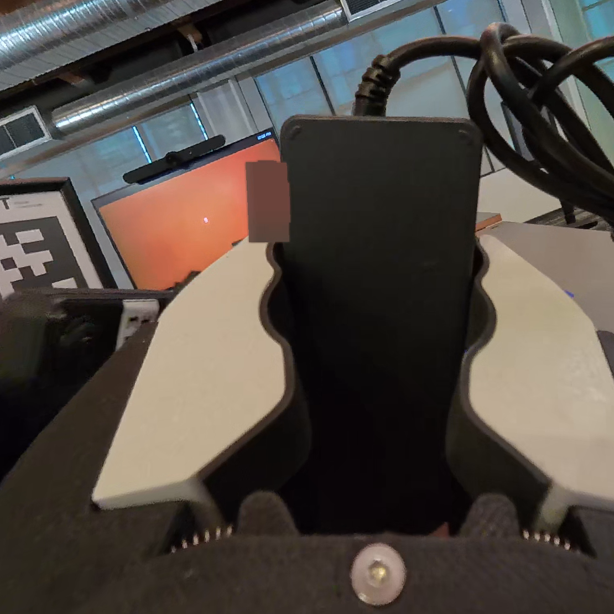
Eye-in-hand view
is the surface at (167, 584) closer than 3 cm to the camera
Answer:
no
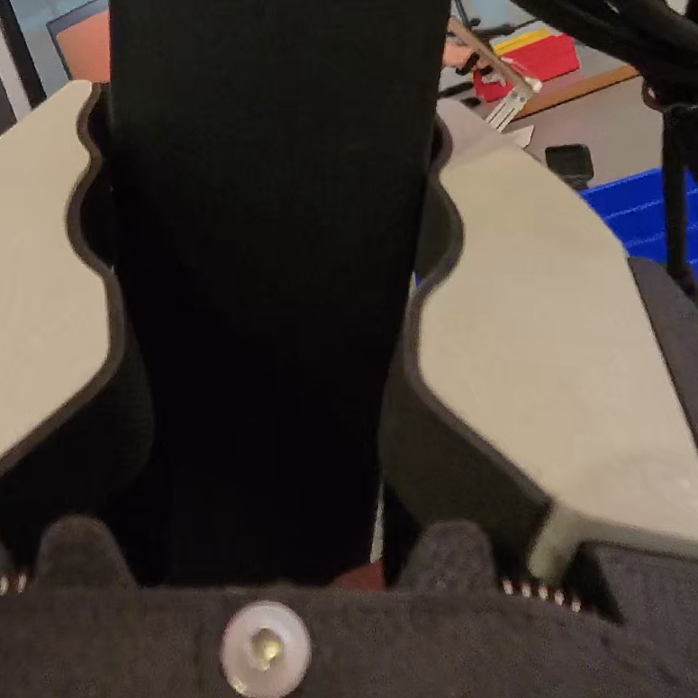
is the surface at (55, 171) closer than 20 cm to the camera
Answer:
yes
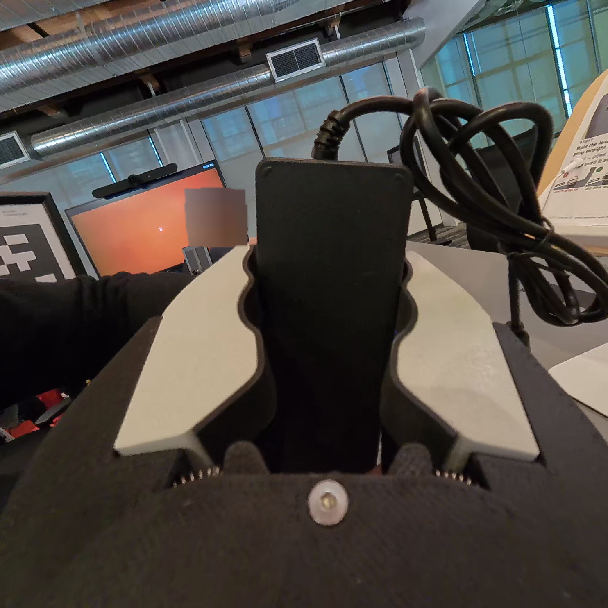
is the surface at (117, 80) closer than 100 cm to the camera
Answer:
no
